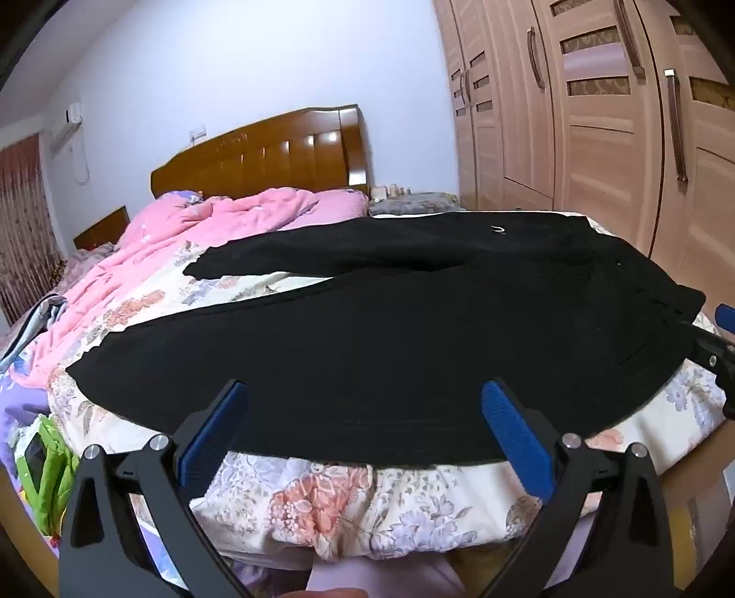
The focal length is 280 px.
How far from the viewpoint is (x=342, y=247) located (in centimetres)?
41.8

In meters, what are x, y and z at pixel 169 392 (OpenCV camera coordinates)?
(-0.226, 0.102, 0.256)

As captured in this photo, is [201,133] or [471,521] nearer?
[471,521]

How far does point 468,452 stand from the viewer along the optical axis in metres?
0.17

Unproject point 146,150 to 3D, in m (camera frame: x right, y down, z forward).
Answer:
(-2.075, -1.438, 1.768)

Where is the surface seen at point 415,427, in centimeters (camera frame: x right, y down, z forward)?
(3.5, 9.0, 19.2)

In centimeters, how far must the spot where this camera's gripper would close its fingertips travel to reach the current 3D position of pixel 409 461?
8.7

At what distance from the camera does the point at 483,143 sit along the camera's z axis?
1.16m

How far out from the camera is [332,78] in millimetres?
1499

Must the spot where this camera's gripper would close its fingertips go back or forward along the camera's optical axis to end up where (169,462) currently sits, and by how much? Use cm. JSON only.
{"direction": "back", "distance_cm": 7.3}

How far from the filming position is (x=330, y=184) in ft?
5.72

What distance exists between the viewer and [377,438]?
189 mm

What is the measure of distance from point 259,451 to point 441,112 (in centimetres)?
203.5

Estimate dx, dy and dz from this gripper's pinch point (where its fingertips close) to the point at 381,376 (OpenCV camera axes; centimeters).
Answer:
(1.3, 2.9, 11.5)

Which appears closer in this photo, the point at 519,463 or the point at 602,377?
the point at 519,463

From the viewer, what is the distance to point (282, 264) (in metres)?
0.46

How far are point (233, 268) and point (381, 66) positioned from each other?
1844mm

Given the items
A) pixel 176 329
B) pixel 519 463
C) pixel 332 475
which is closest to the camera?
pixel 519 463

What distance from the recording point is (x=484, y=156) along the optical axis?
1186mm

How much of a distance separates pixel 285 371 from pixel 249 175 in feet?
6.41

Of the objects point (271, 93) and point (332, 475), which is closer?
point (332, 475)

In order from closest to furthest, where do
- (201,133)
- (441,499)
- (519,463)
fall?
(519,463) → (441,499) → (201,133)

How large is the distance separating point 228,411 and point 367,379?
16.6 centimetres

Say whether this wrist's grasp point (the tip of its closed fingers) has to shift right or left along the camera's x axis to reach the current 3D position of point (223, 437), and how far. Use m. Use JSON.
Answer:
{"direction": "left", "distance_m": 0.050}

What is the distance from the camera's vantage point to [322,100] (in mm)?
1584

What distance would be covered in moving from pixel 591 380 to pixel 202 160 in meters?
2.49

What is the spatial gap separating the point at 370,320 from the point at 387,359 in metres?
0.07
